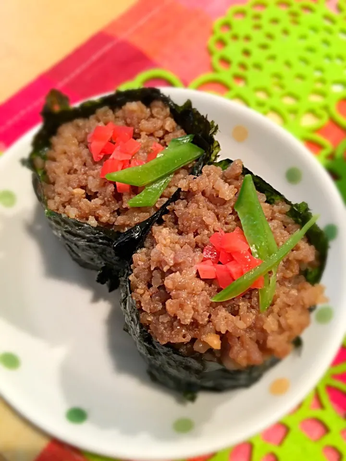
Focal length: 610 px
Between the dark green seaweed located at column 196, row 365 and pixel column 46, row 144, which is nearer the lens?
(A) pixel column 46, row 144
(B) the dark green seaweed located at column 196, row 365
B
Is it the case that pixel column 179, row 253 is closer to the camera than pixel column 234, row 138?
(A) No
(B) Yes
B
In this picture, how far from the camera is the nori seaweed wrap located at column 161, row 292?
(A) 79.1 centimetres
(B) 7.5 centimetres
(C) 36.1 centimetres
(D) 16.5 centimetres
D
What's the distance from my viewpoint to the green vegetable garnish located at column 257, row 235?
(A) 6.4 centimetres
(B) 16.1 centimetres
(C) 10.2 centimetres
B
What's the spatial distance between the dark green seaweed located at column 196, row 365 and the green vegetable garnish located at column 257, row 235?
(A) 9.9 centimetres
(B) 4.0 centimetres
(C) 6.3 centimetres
B
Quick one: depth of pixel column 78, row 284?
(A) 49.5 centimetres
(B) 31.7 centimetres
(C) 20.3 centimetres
C
